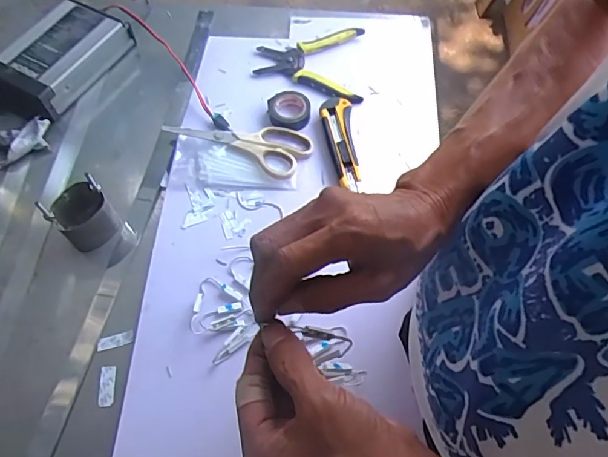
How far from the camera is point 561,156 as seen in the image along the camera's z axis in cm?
23.1

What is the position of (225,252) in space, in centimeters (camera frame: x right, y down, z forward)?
(-9.0, 2.7, 55.0)

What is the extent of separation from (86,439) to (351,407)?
13.35 inches

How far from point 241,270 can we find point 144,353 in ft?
0.437

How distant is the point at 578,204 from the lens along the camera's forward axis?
0.230 meters

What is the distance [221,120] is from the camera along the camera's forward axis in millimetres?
645

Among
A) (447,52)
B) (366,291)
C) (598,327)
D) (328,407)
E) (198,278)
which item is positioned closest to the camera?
(598,327)

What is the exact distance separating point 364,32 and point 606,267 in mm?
608

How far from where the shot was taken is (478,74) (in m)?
1.771

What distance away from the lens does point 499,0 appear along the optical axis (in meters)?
1.846

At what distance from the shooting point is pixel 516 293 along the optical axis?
0.244m

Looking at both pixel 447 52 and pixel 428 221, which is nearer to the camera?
pixel 428 221

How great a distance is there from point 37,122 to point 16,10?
0.307m

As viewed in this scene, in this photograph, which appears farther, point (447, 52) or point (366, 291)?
point (447, 52)

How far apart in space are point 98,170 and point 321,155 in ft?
0.963

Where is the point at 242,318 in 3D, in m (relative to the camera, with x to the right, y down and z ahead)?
(-0.065, 0.095, 0.508)

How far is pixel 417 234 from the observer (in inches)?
11.79

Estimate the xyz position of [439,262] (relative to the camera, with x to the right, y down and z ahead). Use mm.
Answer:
(90, 23, 323)

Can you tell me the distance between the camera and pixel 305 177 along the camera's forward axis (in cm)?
59.7

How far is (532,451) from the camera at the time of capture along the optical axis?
25.1 cm

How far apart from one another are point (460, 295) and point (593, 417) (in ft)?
0.308

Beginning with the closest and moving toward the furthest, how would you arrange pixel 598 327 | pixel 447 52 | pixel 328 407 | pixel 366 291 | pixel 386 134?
pixel 598 327
pixel 328 407
pixel 366 291
pixel 386 134
pixel 447 52
